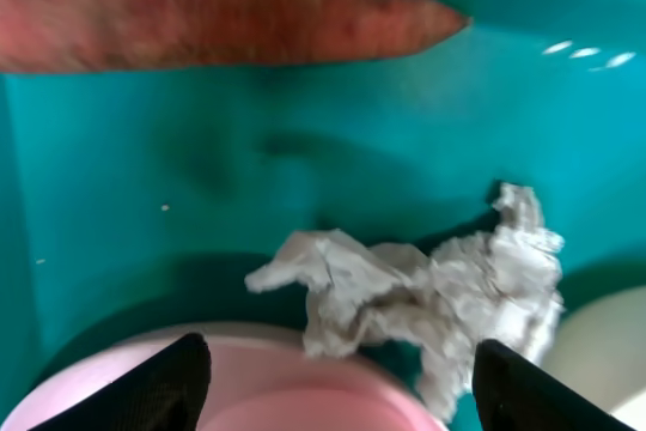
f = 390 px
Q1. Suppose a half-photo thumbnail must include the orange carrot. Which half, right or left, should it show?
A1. Left.

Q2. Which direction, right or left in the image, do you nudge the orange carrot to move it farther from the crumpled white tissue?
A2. Left.

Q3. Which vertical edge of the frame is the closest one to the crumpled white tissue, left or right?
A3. Right.

